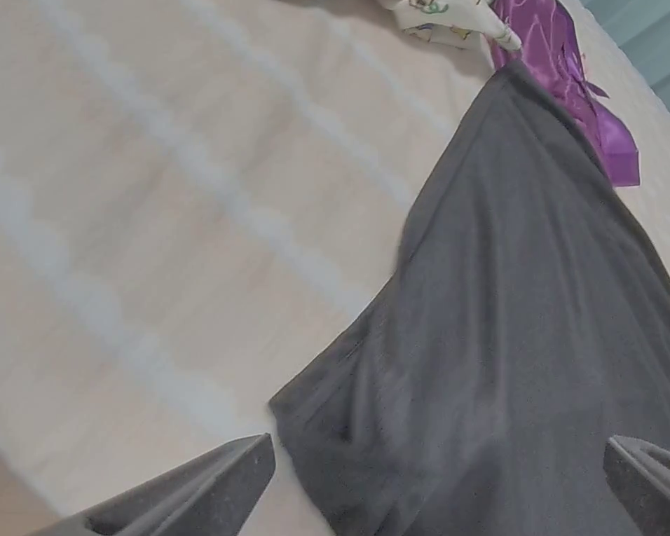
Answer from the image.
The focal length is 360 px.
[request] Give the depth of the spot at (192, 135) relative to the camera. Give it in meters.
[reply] 0.173 m
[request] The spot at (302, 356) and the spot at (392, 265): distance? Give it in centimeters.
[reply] 6.8 cm
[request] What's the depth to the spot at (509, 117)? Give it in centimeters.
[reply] 27.4 cm
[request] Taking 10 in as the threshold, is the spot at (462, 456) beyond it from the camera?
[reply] nope
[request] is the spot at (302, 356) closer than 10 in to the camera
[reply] yep
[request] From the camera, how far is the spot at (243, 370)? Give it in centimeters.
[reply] 14.5 cm
